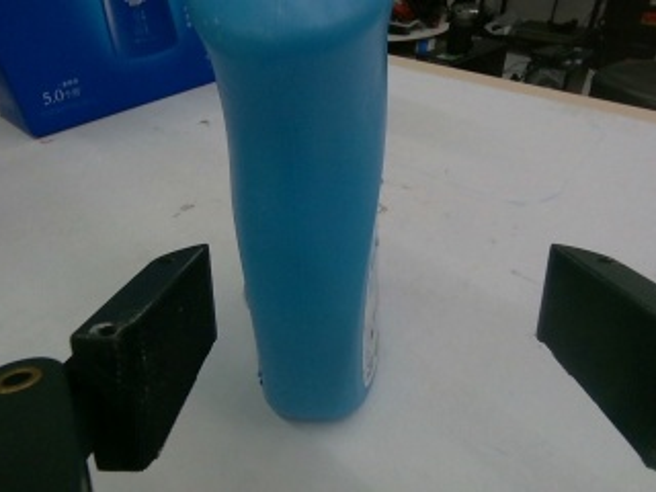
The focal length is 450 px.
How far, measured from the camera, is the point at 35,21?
359 mm

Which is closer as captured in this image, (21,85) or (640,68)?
(21,85)

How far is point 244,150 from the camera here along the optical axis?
0.11 metres

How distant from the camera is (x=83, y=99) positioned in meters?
0.41

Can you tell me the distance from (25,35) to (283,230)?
370 mm

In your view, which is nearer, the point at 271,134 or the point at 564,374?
the point at 271,134

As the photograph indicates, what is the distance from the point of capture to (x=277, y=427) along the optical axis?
176 millimetres

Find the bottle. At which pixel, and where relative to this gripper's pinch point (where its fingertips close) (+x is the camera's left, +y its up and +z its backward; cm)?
(306, 203), offset (1.6, 1.7, -0.3)

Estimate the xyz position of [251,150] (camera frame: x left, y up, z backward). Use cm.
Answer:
(1.8, 2.3, -10.7)

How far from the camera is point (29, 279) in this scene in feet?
0.82

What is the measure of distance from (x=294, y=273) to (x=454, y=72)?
51.4cm

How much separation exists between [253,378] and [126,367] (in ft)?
0.44

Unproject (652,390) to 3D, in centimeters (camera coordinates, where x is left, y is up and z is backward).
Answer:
(-5.2, -2.3, -7.0)

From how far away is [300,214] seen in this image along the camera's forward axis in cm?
11.7

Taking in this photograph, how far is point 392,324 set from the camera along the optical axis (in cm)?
21.5

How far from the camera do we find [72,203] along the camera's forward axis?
12.21 inches

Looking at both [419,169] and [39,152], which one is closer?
[419,169]

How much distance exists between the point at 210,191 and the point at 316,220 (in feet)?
0.71
